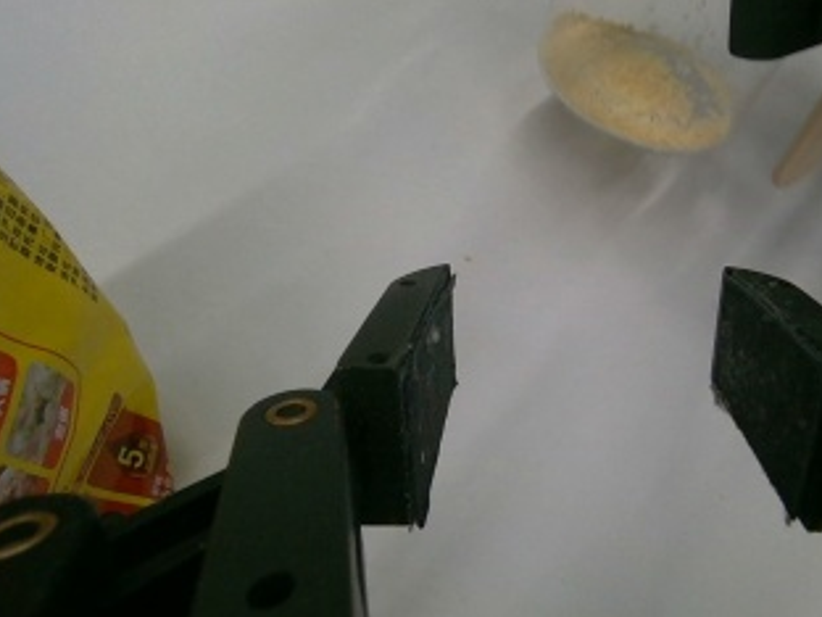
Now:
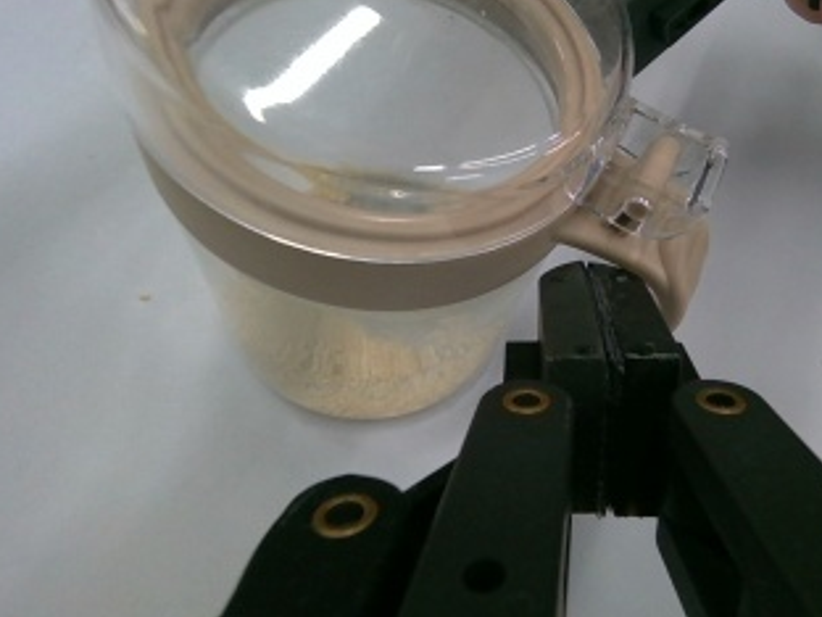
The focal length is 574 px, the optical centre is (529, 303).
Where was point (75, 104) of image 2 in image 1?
[425, 105]
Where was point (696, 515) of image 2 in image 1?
on the gripper
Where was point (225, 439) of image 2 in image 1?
[520, 380]
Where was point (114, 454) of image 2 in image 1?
hidden
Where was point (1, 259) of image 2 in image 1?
[375, 212]
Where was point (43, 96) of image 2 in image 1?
[405, 96]
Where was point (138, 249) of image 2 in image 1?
[464, 222]
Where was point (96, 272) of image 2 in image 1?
[435, 234]
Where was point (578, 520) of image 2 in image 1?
[783, 512]
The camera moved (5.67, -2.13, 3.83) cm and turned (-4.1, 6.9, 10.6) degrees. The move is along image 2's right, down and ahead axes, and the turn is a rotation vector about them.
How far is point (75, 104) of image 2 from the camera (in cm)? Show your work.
Same point in image 1: (425, 105)
Lens distortion: small
With the camera's turn undone = (425, 105) rotated by (4.1, -6.9, -10.6) degrees = (307, 81)
Shift in x = 307 − 75 = 232 px
Pixels from centre = 307 − 529 = -222 px
Depth = (focal length × move right − pixels from centre × move ahead) / shift = (574 × 5.67 − (-222) × 3.83) / 232 = (3254.58 − (-850.26)) / 232 = 4104.84 / 232 = 17.7 cm
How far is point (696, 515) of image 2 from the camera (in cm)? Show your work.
Same point in image 1: it moves with the camera, so can't triangulate
Depth ≈ 7.2 cm
